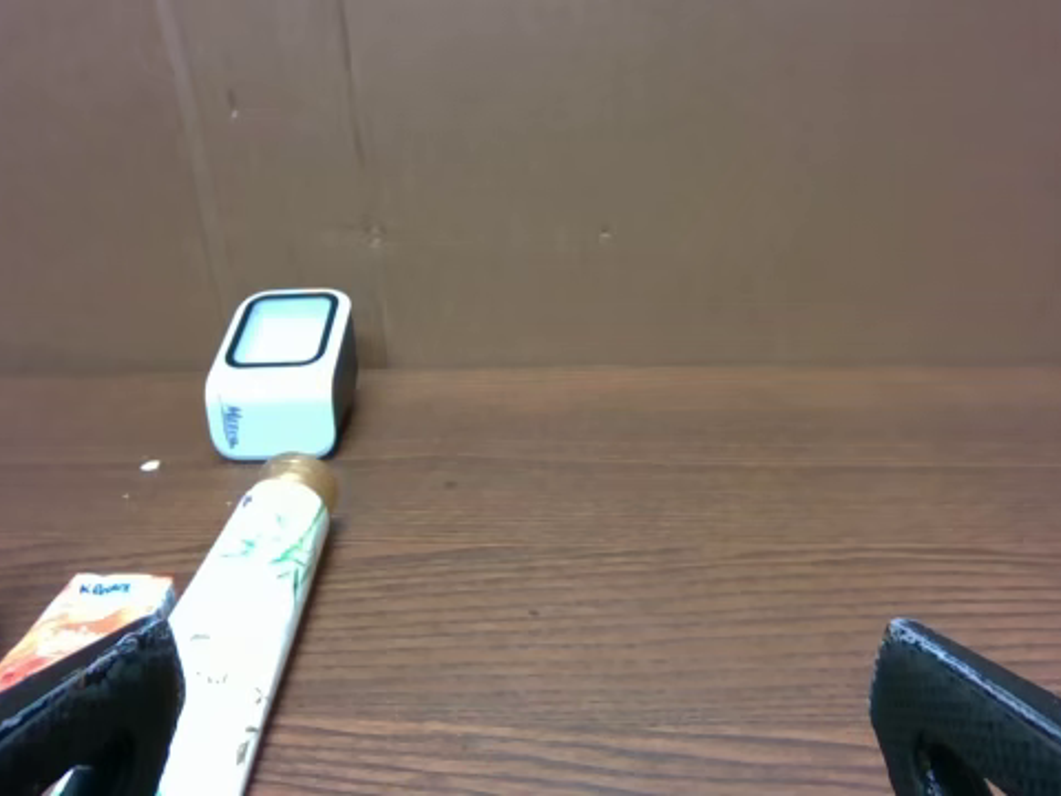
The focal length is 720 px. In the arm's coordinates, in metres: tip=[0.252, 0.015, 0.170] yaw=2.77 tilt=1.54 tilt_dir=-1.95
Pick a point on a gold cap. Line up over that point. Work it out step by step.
Gold cap: at (299, 467)
Spot straight below the gripper: below the image
Offset right in the image: about -0.139 m
Offset up in the image: about 0.290 m
Image right, in the arm's axes = (cos(yaw), sin(yaw)) = (cos(2.77), sin(2.77)) = (-0.932, 0.363)
Image up, in the arm's axes = (-sin(yaw), cos(yaw)) = (-0.363, -0.932)
Move = offset right * image right + offset up * image up = -0.139 * (-0.932, 0.363) + 0.290 * (-0.363, -0.932) = (0.024, -0.321) m
Target = tip + move = (0.252, 0.015) + (0.024, -0.321) = (0.276, -0.306) m
Length of the move = sqrt(0.024^2 + (-0.321)^2) = 0.322 m
Lined up already (within 0.02 m)? 0.322 >= 0.02, so no
